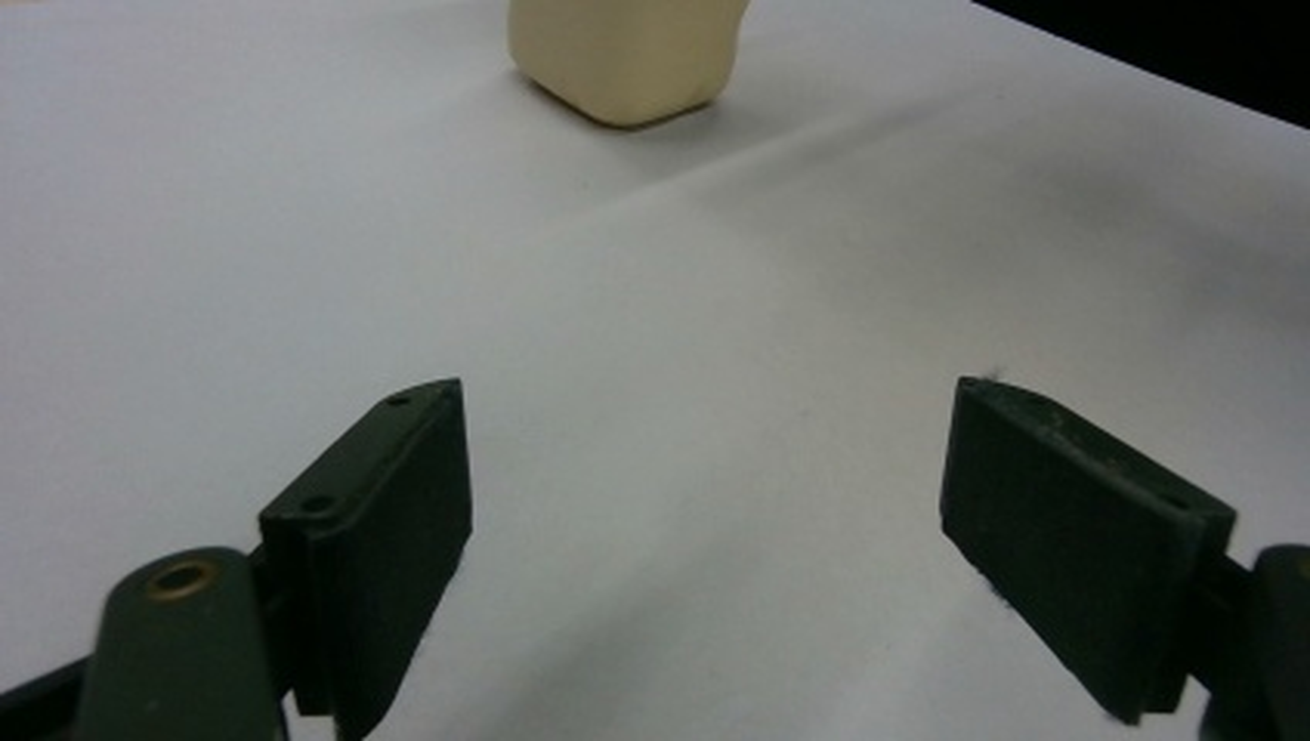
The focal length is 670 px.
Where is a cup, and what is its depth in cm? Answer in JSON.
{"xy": [631, 57], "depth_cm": 25.6}
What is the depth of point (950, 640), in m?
0.150
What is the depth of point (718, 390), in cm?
19.2
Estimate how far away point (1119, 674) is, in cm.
7.1
